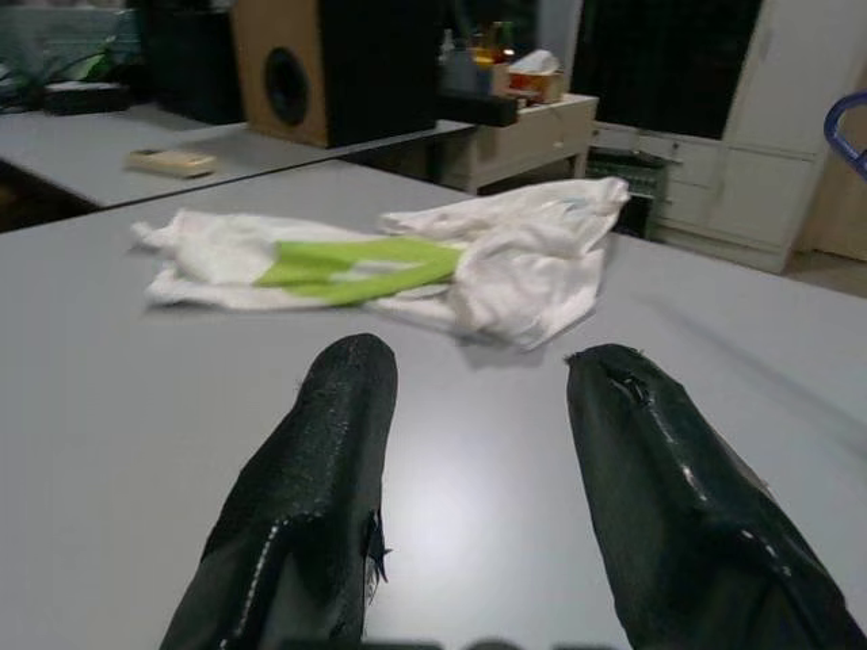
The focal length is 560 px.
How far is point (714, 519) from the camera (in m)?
0.06
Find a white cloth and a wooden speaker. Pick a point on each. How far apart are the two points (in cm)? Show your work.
White cloth: pixel (529, 274), depth ≈ 42.9 cm
Wooden speaker: pixel (335, 73), depth ≈ 79.9 cm
Offset across the image ≈ 38.8 cm
Depth offset = 79.9 - 42.9 = 37.0 cm
Total distance = √(offset across the image² + depth offset²) = √(38.8² + 37.0²) = 53.6 cm
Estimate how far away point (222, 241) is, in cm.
48.4
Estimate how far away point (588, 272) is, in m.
0.46
